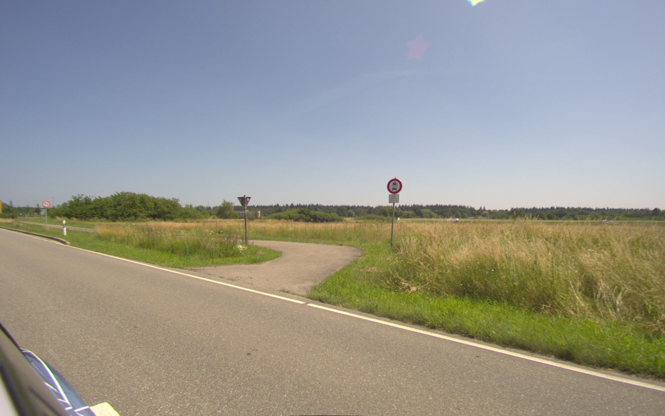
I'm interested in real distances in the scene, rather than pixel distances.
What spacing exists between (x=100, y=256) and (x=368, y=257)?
10.4 meters

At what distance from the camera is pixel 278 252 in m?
15.3

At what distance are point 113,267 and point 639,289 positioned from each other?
40.8 ft

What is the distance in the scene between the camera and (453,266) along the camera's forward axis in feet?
24.8

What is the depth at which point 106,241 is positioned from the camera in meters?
19.1

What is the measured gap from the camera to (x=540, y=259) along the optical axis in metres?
6.36

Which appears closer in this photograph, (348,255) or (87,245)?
(348,255)

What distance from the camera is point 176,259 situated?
512 inches

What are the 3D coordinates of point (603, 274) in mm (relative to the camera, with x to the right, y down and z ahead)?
(4822, 1146, 6029)

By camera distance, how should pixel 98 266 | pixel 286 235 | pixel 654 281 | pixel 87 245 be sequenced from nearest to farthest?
pixel 654 281 → pixel 98 266 → pixel 87 245 → pixel 286 235

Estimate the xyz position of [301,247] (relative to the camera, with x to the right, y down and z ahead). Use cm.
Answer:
(-134, 202, 1794)

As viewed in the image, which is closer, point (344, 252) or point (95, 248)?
point (344, 252)

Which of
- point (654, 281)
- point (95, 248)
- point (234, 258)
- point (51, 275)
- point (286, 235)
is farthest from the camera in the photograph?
point (286, 235)

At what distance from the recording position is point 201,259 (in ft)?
40.0

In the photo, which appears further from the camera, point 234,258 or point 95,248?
point 95,248

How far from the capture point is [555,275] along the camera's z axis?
5.78 metres

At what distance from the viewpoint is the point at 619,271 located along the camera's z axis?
6.04 meters

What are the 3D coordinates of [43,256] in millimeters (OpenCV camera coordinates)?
(-10754, 1810, 13080)

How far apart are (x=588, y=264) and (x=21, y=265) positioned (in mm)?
14617

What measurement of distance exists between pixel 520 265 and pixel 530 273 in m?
0.40

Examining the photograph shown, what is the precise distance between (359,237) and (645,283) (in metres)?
13.6

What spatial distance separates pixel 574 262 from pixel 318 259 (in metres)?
7.89

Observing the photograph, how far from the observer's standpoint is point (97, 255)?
13.7m
